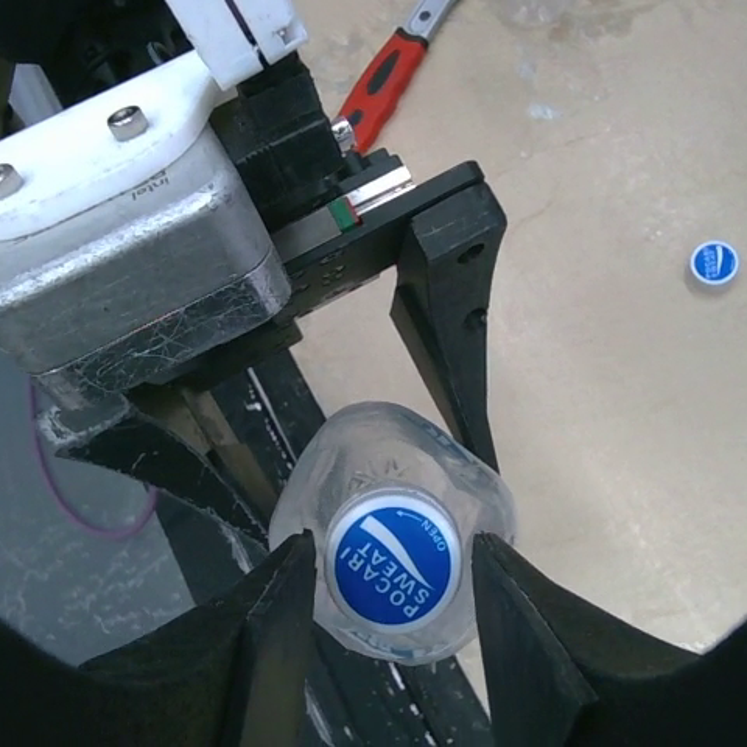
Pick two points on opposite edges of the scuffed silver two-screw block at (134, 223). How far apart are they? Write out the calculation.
Physical size ≈ 4.3 cm
Edge pixels: (67, 109), (208, 348)
Size in pixels = sqrt((208 - 67)^2 + (348 - 109)^2) = 277 px
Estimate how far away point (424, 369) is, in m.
0.225
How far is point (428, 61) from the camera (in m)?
0.520
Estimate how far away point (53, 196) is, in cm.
9.4
